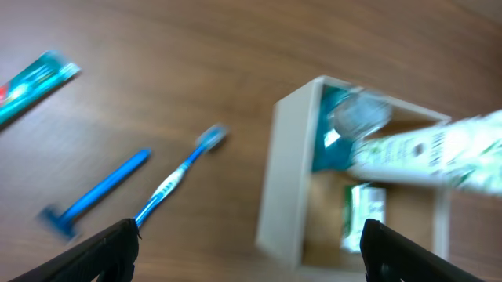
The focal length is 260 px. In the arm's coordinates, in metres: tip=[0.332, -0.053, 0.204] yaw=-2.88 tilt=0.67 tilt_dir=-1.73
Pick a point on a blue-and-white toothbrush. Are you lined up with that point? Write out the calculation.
Blue-and-white toothbrush: at (212, 137)
Spot straight below the gripper: (193, 195)
Gap right in the picture ≈ 0.017 m
Gap up in the picture ≈ 0.068 m
Picture right, in the arm's axes = (cos(yaw), sin(yaw)) = (cos(-2.88), sin(-2.88)) = (-0.966, -0.259)
Picture up, in the arm's axes = (-sin(yaw), cos(yaw)) = (0.259, -0.966)
Move = gap right * picture right + gap up * picture up = 0.017 * (-0.966, -0.259) + 0.068 * (0.259, -0.966) = (0.001, -0.070) m
Target = tip + move = (0.332, -0.053) + (0.001, -0.070) = (0.333, -0.123) m
Distance to move = sqrt(0.001^2 + (-0.070)^2) = 0.070 m
Lined up (within 0.02 m)? 0.070 >= 0.02, so no
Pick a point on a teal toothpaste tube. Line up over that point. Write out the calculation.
Teal toothpaste tube: at (51, 70)
Spot straight below the gripper: (193, 195)
Gap right in the picture ≈ -0.152 m
Gap up in the picture ≈ 0.130 m
Picture right, in the arm's axes = (cos(yaw), sin(yaw)) = (cos(-2.88), sin(-2.88)) = (-0.966, -0.259)
Picture up, in the arm's axes = (-sin(yaw), cos(yaw)) = (0.259, -0.966)
Move = gap right * picture right + gap up * picture up = -0.152 * (-0.966, -0.259) + 0.130 * (0.259, -0.966) = (0.181, -0.086) m
Target = tip + move = (0.332, -0.053) + (0.181, -0.086) = (0.513, -0.139) m
Distance to move = sqrt(0.181^2 + (-0.086)^2) = 0.200 m
Lined up to begin with (within 0.02 m)? 0.200 >= 0.02, so no
